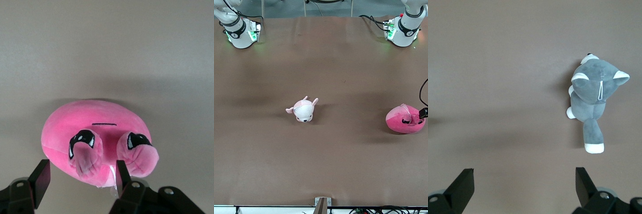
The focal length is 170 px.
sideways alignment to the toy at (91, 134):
Right by 0.3 in.
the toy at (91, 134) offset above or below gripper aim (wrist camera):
Up by 1.1 in.
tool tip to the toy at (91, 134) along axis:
1.9 in.
